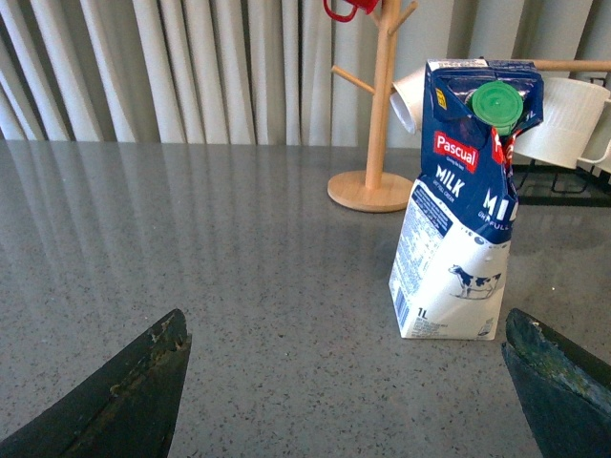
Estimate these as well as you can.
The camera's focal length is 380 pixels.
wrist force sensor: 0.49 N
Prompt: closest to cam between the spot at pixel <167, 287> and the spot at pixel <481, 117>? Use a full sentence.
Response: Out of the spot at pixel <167, 287> and the spot at pixel <481, 117>, closest to the camera is the spot at pixel <481, 117>.

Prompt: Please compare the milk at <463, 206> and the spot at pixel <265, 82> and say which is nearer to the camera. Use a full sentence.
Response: Looking at the milk at <463, 206> and the spot at pixel <265, 82>, what sits nearer the lens is the milk at <463, 206>.

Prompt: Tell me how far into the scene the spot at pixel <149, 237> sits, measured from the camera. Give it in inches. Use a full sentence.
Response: The spot at pixel <149, 237> lies at roughly 17.0 in from the camera.

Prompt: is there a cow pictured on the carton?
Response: Yes, near the bottom.

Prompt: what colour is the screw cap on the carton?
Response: The cap is green.

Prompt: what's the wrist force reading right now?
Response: 0.49 N

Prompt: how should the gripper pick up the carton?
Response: Grip it gently around the sides of the body and keep it upright, so it doesn't get crushed or spill.

